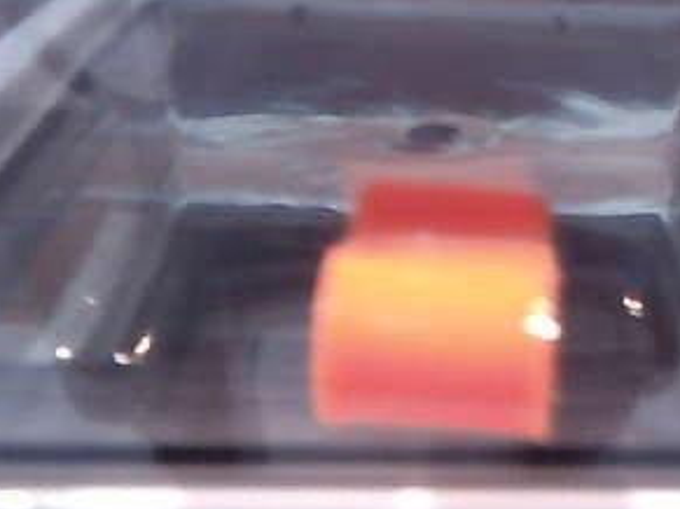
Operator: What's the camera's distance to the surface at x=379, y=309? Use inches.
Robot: about 3.5 in
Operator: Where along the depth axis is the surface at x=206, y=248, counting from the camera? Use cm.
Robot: about 10.4 cm
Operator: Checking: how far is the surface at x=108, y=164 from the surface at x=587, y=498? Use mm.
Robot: about 57 mm
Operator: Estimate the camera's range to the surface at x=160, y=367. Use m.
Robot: about 0.107 m
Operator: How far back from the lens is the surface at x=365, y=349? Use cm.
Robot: about 8.9 cm
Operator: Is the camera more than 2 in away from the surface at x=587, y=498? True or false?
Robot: true
